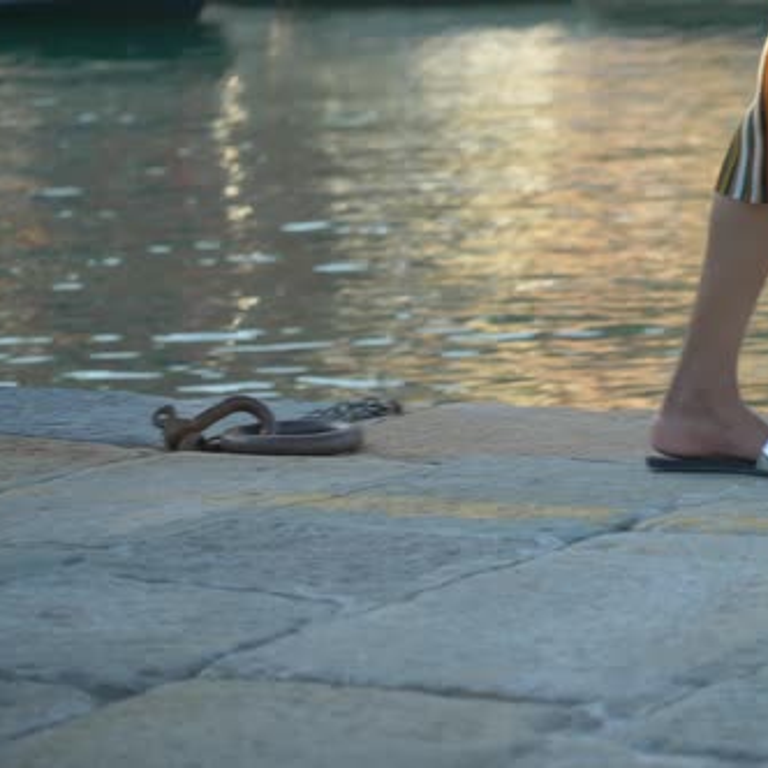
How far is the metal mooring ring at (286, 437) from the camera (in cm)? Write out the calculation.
Edges: (211, 438), (364, 437)
Physical span ≈ 26.1 cm
Span in the image = sqrt((364 - 211)^2 + (438 - 437)^2) = 153 px
Focal length ≈ 3930 px
Depth = focal length * physical span / span in the image = 3930 * 26.1 / 153 = 670.4 cm
